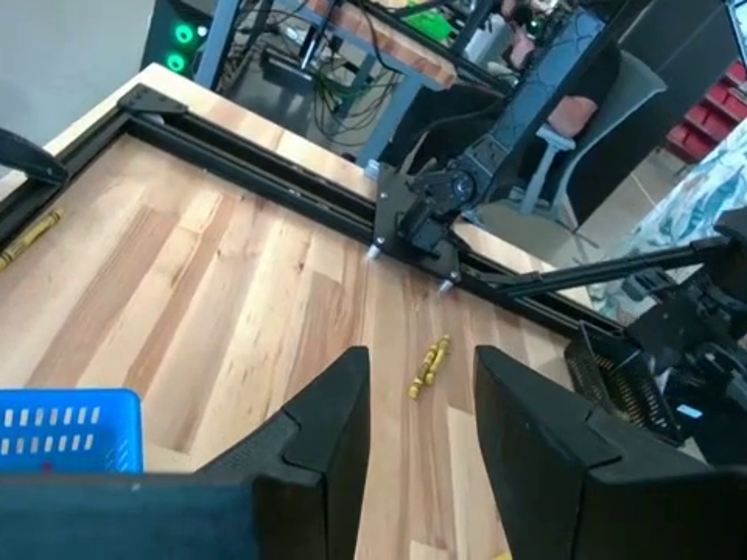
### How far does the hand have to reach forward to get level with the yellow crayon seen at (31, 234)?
About 29.2 cm.

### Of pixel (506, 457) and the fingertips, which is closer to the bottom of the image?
Pixel (506, 457) is nearer the bottom of the image than the fingertips.

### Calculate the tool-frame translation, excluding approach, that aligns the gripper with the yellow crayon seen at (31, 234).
Go 29.0 cm left and 4.3 cm down.

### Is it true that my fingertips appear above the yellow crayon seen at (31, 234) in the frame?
No.

